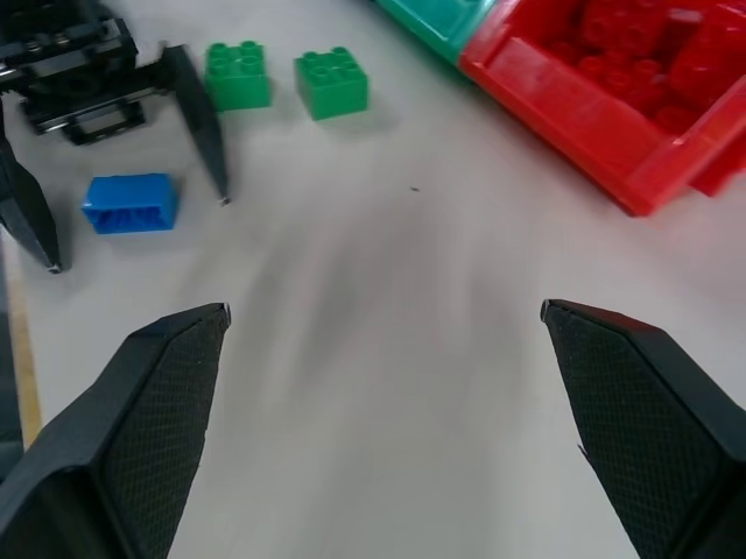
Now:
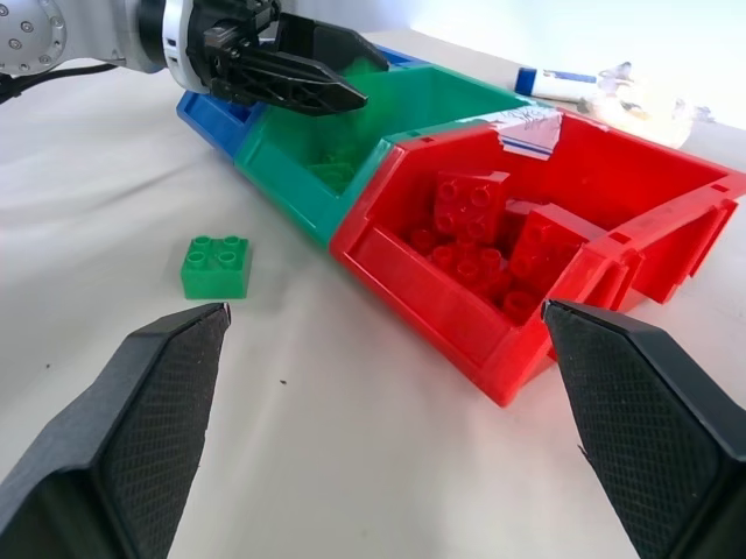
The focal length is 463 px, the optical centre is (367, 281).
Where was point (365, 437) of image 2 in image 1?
[493, 244]
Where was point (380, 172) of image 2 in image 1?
out of view
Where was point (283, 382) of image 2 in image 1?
[413, 189]
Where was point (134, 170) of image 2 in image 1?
out of view
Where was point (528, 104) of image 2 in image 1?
out of view
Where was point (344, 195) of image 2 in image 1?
[479, 2]
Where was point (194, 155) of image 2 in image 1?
out of view
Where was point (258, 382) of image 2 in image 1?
[387, 189]
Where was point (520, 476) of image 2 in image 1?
[647, 290]
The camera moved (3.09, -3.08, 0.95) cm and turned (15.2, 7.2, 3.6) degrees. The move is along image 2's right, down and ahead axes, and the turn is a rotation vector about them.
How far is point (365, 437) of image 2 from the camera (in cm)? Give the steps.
In image 1: (493, 244)
Lens distortion: small
Corrected for the turn = (493, 244) rotated by (-15.2, -7.2, -3.6) degrees = (434, 361)
Shift in y = 361 - 437 = -76 px
Pixels from centre = 361 - 281 = 80 px
Depth = (focal length · move down - pixels from centre · move ahead) / shift = (463 · (-3.08) - 80 · 0.95) / (-76) = (-1426.04 - 76) / (-76) = -1502.04 / (-76) = 19.8 cm
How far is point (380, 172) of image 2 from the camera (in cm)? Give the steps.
In image 1: out of view, so can't triangulate
Depth by eye ≈ 23.3 cm
